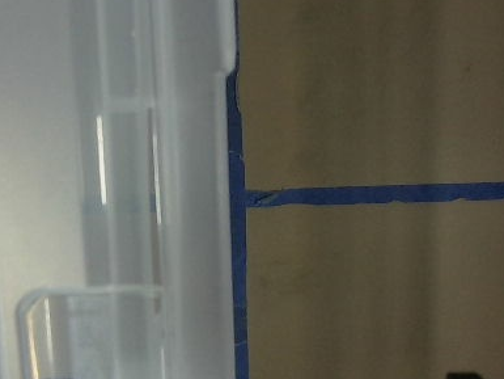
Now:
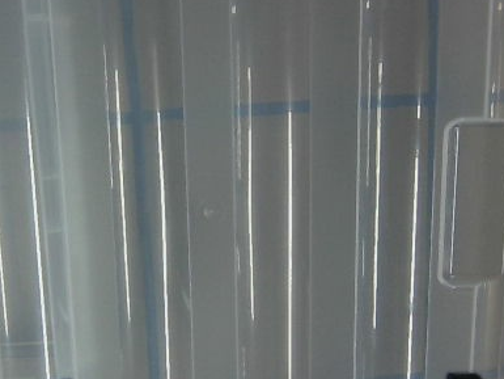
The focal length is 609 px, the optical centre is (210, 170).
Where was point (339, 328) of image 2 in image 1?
out of view
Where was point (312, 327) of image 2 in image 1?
out of view
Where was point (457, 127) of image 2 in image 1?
out of view
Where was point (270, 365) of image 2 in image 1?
out of view
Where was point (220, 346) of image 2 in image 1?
out of view
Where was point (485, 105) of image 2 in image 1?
out of view
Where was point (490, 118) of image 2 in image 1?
out of view
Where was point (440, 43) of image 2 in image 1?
out of view
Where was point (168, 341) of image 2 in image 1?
out of view
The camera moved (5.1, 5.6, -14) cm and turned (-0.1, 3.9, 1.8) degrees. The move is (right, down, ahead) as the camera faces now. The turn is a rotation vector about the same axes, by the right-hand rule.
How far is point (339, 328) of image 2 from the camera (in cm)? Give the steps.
In image 1: out of view, so can't triangulate
Depth by eye ≈ 51.3 cm
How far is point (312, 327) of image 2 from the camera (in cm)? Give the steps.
In image 1: out of view, so can't triangulate
Depth by eye ≈ 51.2 cm
